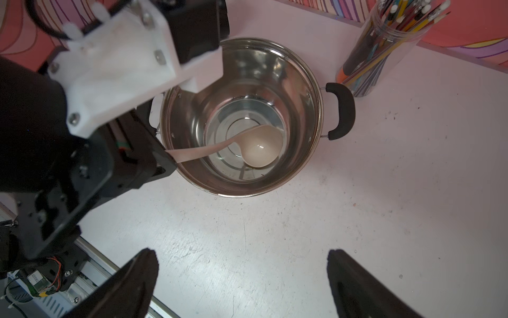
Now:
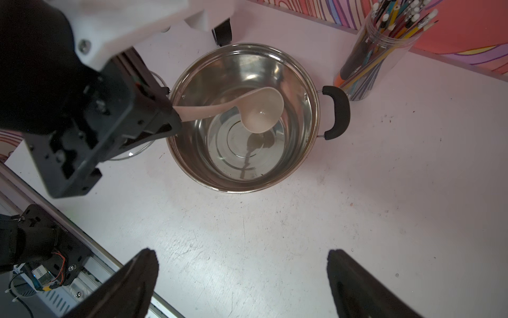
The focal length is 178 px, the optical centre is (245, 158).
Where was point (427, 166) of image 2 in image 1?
[432, 164]
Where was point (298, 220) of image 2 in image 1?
[299, 221]
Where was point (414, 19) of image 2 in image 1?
[425, 10]
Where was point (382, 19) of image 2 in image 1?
[389, 11]
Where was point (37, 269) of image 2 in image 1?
[32, 275]
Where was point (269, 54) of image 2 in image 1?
[270, 49]
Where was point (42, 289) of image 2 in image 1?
[38, 295]
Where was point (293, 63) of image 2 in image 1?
[295, 59]
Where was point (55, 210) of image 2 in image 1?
hidden
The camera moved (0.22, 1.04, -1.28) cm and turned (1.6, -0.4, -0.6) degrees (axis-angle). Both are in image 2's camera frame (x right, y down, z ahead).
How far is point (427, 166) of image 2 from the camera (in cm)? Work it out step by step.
Match in image 1: (432, 164)
Lens distortion: small
With the camera's turn undone = (432, 164) rotated by (-1.6, 0.4, 0.6) degrees = (435, 171)
Parallax in x = 435 − 427 = 8 px, too small to triangulate
Depth by eye ≈ 35.9 cm
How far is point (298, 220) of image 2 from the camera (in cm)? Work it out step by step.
Match in image 1: (299, 221)
Lens distortion: small
With the camera's turn undone = (299, 221) rotated by (-1.6, 0.4, 0.6) degrees = (300, 227)
Parallax in y = 227 − 220 = 7 px, too small to triangulate
Depth by eye ≈ 36.0 cm
